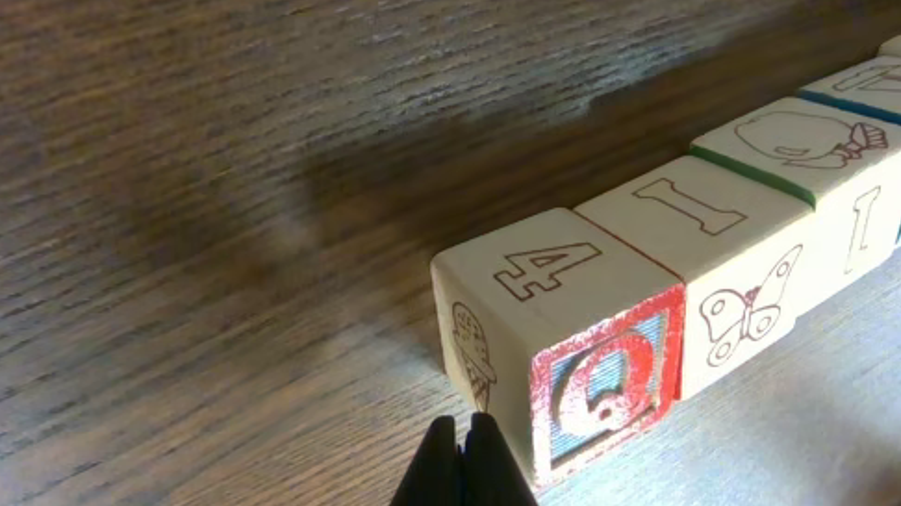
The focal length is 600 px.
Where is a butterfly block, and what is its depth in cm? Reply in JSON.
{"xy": [709, 221], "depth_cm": 10.3}
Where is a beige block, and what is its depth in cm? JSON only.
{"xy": [827, 154], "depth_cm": 11.1}
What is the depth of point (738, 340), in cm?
10.7
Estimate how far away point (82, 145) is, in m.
0.073
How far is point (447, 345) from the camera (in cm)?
11.2
